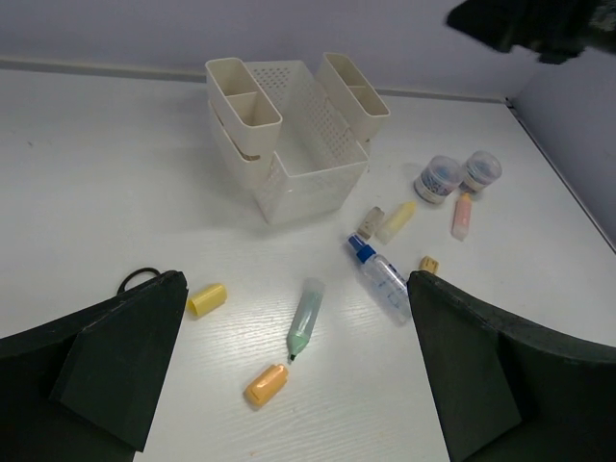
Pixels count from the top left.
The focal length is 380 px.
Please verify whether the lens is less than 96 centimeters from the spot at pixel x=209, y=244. yes
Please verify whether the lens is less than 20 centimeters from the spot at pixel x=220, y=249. no
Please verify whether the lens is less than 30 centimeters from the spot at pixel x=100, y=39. no
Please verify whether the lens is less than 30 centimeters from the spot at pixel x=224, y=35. no
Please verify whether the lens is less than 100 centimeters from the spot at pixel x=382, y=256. yes
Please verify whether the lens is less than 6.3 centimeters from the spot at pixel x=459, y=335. no
